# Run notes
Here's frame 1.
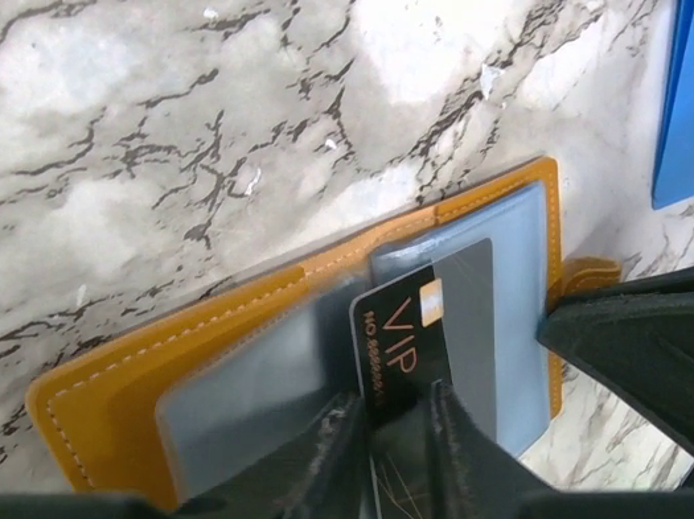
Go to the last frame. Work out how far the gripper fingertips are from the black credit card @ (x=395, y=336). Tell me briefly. 1.8 cm in a straight line.
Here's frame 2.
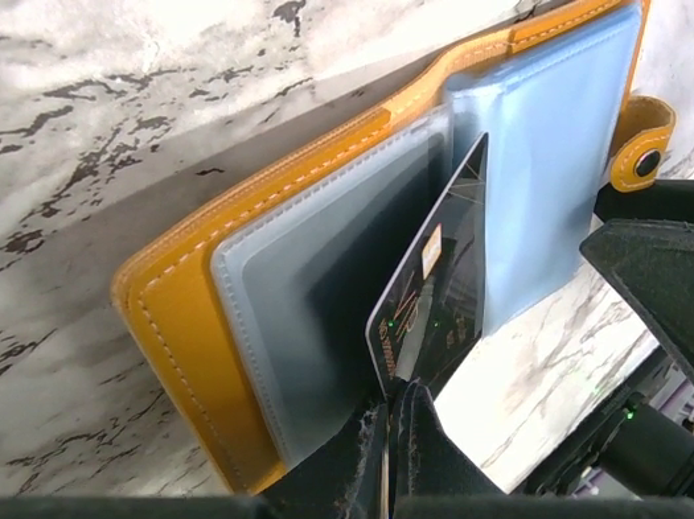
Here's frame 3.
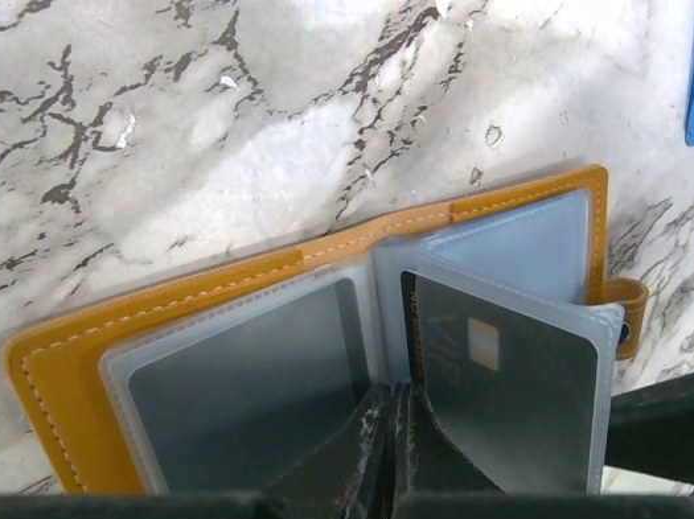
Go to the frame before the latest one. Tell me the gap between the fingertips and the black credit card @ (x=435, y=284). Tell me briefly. About 3.4 cm from the black credit card @ (x=435, y=284).
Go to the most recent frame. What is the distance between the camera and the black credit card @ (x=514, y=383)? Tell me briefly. 11.8 cm, roughly.
